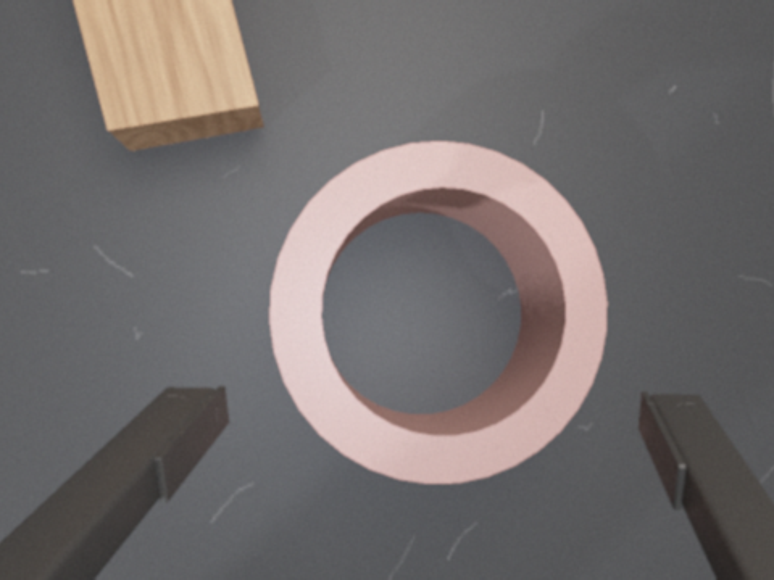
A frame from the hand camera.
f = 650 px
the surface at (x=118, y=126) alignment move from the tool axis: 0.102 m to the left, 0.056 m up.
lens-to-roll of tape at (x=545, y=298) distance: 0.226 m.
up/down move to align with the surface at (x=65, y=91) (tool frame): 0.066 m up.
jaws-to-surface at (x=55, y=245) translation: 0.131 m to the left, 0.017 m up, 0.080 m forward.
